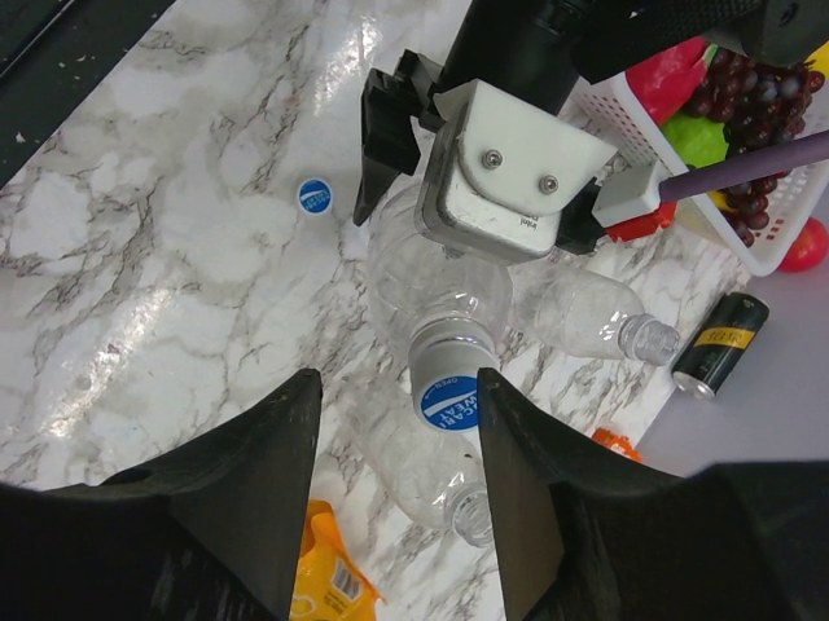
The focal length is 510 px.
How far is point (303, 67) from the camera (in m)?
0.37
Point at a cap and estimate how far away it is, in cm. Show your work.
Position in the image: (447, 352)
Opposite edges: (453, 318), (453, 431)
Apparent span = 431 - 318 = 113 px
Real span: about 3.7 cm
Distance from the camera = focal length * real span / apparent span = 510 * 3.7 / 113 = 16.7 cm
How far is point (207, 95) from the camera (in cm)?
34.7
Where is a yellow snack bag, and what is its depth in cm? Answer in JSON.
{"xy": [332, 591], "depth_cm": 42.3}
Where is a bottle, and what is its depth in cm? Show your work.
Position in the image: (583, 313)
Opposite edges: (584, 356), (602, 275)
Apparent span = sqrt((602 - 584)^2 + (356 - 275)^2) = 83 px
Real span: about 5.9 cm
Distance from the camera = focal length * real span / apparent span = 510 * 5.9 / 83 = 36.3 cm
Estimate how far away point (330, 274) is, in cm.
42.2
